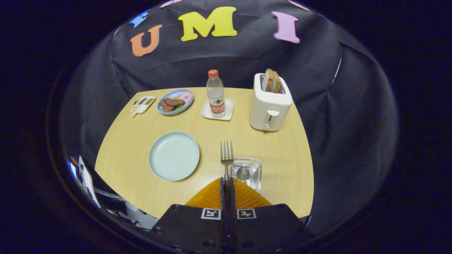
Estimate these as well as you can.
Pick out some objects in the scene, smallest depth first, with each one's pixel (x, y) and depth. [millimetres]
- white toaster: [269, 110]; 324 mm
- bread slice: [268, 78]; 326 mm
- bread slice: [276, 85]; 328 mm
- plastic water bottle: [215, 87]; 339 mm
- blue round plate: [174, 156]; 366 mm
- white square plate: [206, 112]; 504 mm
- brown meat: [171, 102]; 509 mm

